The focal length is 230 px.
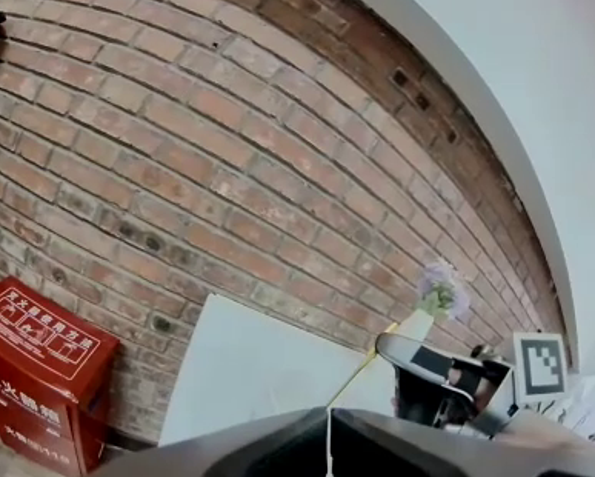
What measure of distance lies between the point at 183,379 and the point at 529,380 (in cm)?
37.8

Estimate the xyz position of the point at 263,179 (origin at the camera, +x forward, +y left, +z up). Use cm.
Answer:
(48.1, 6.9, 12.0)

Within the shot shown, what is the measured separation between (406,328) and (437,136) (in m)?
0.494

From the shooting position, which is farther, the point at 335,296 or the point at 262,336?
the point at 335,296

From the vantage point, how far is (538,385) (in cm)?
10.8

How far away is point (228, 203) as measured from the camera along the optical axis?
47.8cm

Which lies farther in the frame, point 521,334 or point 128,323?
point 128,323

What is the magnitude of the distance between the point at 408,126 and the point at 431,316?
1.509 feet

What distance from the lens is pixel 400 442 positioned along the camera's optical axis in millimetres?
53

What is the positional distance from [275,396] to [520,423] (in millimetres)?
320

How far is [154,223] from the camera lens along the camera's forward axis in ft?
1.508

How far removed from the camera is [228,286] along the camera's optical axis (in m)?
0.509

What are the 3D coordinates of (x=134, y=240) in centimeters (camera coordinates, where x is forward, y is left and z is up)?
(45.7, 34.5, 0.9)

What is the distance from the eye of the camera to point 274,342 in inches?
17.60

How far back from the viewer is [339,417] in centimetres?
7.9

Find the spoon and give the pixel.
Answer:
[354,379]

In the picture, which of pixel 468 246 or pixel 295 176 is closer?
pixel 295 176

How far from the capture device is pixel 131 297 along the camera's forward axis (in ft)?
1.561
